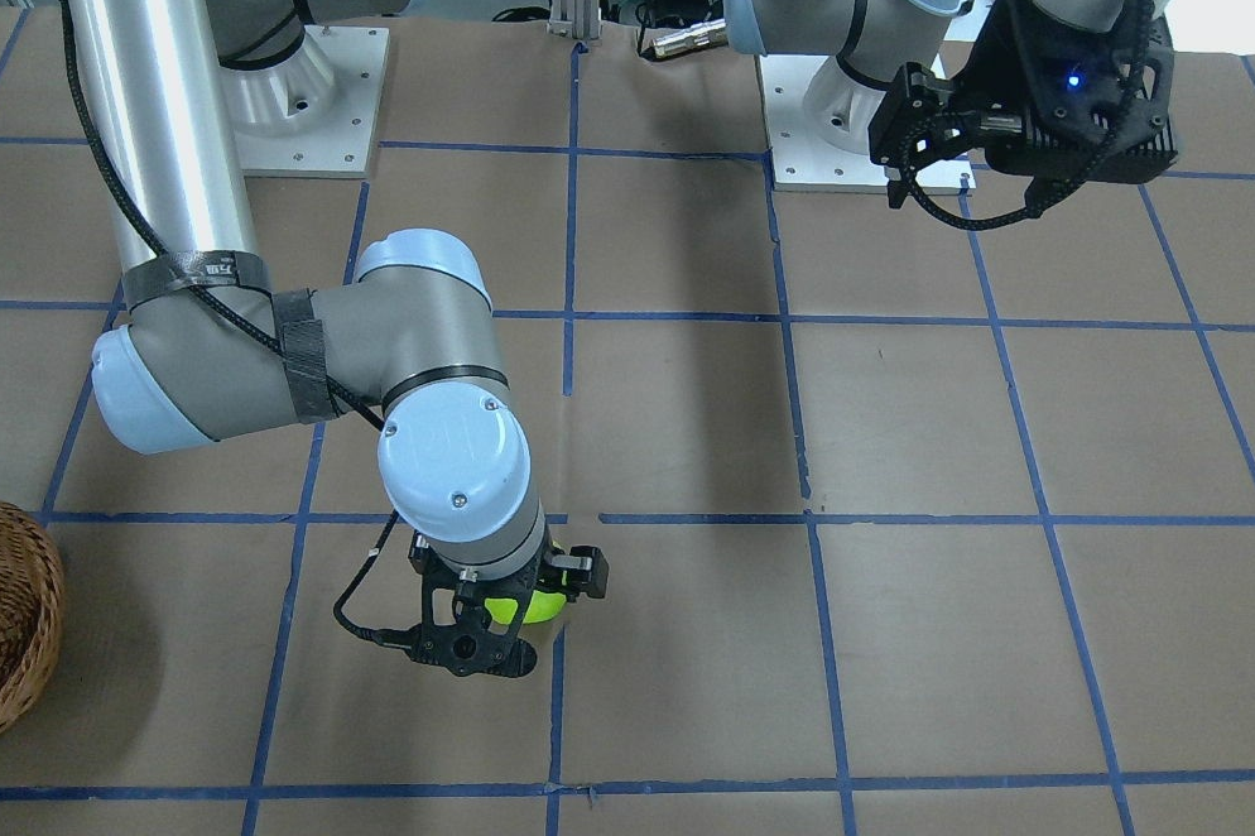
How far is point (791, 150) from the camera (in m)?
1.092
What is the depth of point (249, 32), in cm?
95.1
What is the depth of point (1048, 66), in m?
0.421
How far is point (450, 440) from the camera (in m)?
0.456
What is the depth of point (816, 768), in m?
0.751
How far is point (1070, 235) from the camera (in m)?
1.056
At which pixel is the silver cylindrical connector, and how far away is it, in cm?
(698, 35), 117.3 cm
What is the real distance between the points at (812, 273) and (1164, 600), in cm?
48.5
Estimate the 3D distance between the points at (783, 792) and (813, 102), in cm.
79.2
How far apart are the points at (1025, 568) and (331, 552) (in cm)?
66.5
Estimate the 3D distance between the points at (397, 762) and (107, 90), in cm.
54.8
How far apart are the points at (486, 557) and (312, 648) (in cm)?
35.0
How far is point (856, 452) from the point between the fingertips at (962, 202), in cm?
37.0
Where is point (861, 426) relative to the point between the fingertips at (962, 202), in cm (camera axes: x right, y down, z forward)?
1.9, 16.3, 33.6
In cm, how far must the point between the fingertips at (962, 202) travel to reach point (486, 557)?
38.4
